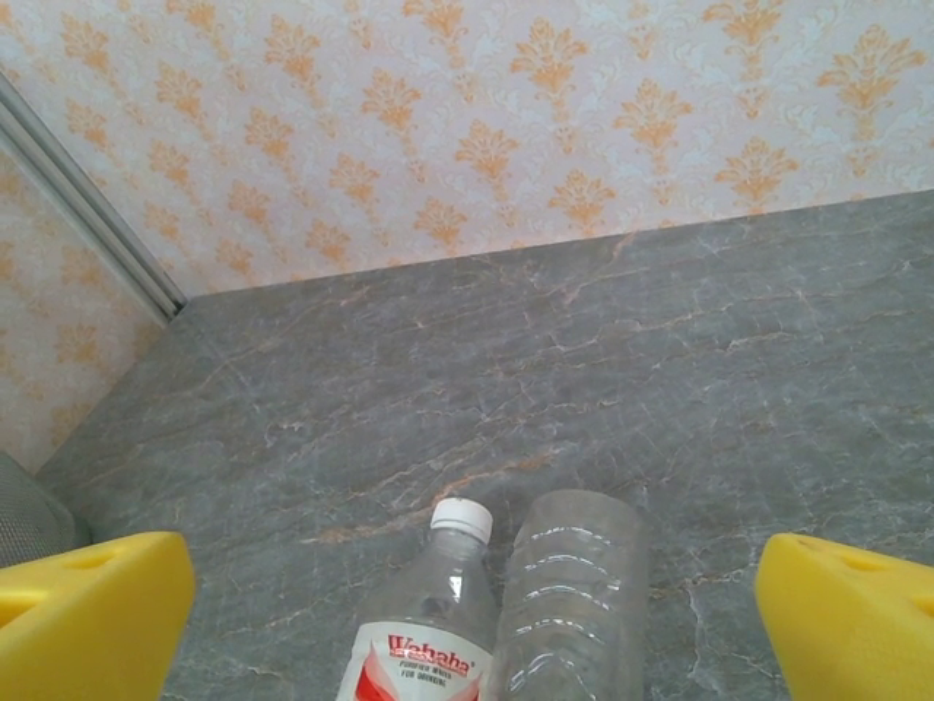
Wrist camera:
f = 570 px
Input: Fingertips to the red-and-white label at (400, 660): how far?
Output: 6.7 in
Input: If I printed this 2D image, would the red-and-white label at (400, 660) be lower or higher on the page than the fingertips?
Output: lower
